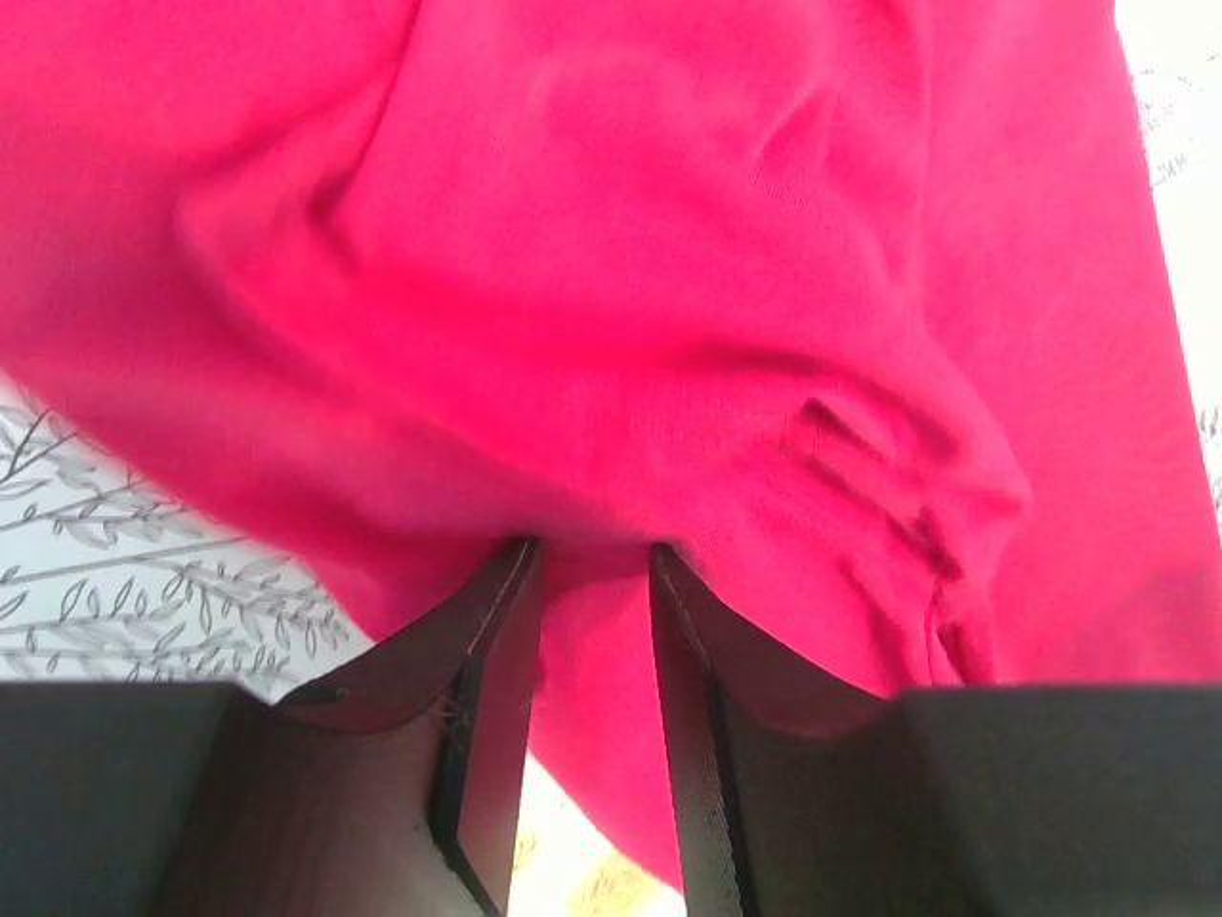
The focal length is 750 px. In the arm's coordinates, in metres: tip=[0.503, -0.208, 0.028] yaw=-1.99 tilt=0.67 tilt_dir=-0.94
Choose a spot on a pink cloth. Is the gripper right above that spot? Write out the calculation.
Pink cloth: pixel (783, 287)
Going straight down, the gripper lands at: (587, 554)
Error right in the image ≈ 0.037 m
Error up in the image ≈ 0.053 m
Image right, in the arm's axes = (cos(yaw), sin(yaw)) = (cos(-1.99), sin(-1.99)) = (-0.407, -0.913)
Image up, in the arm's axes = (-sin(yaw), cos(yaw)) = (0.913, -0.407)
Move = error right × image right + error up × image up = 0.037 × (-0.407, -0.913) + 0.053 × (0.913, -0.407) = (0.033, -0.055) m
New position = tip + move = (0.503, -0.208) + (0.033, -0.055) = (0.536, -0.263) m
Length of the move = √(0.033² + (-0.055)²) = 0.064 m
Lined up (within 0.02 m)? 0.064 ≥ 0.02, so no
